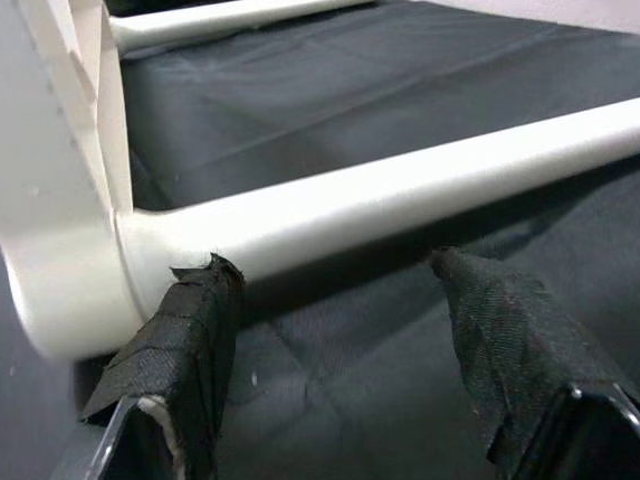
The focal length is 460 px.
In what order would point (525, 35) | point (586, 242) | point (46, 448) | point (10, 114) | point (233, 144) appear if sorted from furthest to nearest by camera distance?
point (525, 35) → point (233, 144) → point (586, 242) → point (46, 448) → point (10, 114)

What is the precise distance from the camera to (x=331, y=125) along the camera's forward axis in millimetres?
350

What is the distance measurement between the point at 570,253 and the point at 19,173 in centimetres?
21.8

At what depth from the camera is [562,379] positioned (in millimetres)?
63

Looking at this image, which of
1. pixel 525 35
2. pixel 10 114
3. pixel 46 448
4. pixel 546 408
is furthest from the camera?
pixel 525 35

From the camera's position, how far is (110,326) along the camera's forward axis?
15.4cm

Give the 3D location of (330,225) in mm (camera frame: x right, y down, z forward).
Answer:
(3, -6, 179)

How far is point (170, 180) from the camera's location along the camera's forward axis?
0.987 feet

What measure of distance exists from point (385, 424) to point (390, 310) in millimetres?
51

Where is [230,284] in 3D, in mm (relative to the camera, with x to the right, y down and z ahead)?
(-19, 10, 97)

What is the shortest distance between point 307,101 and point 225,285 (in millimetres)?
331

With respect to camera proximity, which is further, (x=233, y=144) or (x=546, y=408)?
(x=233, y=144)

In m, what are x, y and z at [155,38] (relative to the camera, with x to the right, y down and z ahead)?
(-0.216, -0.264, 0.581)

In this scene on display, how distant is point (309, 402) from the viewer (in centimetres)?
16.1

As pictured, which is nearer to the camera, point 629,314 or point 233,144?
point 629,314

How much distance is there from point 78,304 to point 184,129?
0.253 metres

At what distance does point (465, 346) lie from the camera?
90 millimetres

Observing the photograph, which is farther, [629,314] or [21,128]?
[629,314]

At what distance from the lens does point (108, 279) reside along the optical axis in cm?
14.7

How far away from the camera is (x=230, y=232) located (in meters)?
0.165

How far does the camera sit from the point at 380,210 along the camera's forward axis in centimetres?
18.6

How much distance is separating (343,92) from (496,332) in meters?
0.362

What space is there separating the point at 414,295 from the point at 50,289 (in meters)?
0.138
